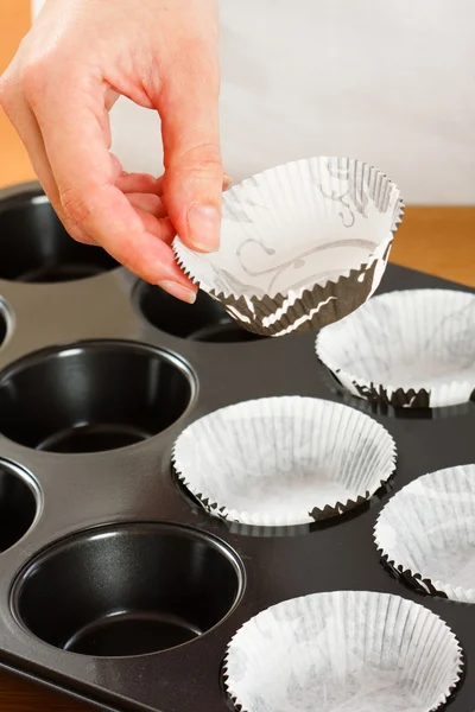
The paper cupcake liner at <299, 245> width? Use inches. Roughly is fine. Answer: 3 inches
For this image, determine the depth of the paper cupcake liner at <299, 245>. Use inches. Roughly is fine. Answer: 23 inches
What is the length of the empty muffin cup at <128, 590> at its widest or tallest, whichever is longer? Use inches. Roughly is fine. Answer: 3 inches
